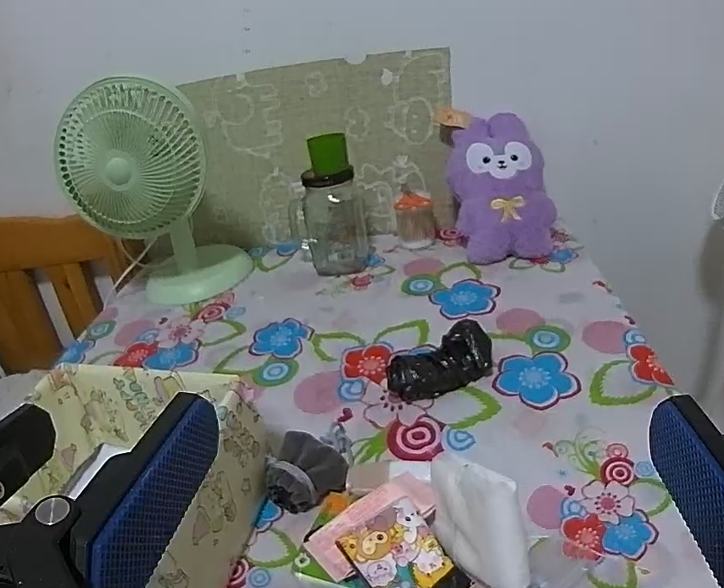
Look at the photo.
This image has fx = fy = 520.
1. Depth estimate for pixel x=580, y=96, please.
About 690 millimetres.
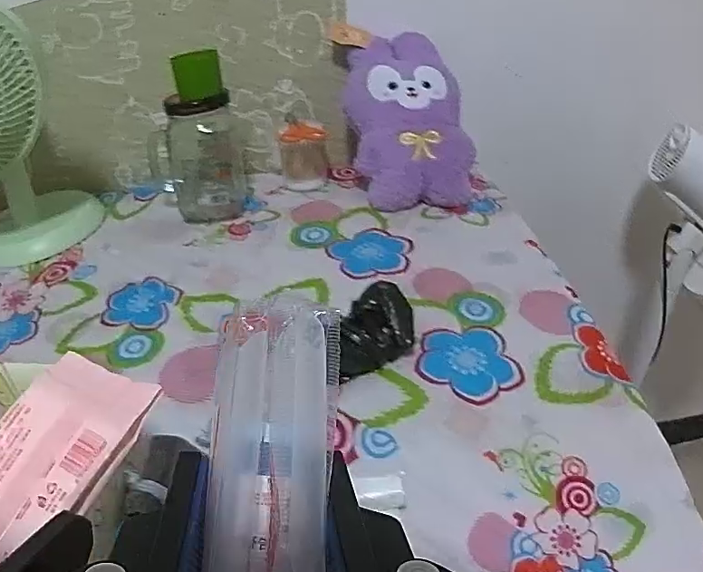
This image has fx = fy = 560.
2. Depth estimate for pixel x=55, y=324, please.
About 445 millimetres.
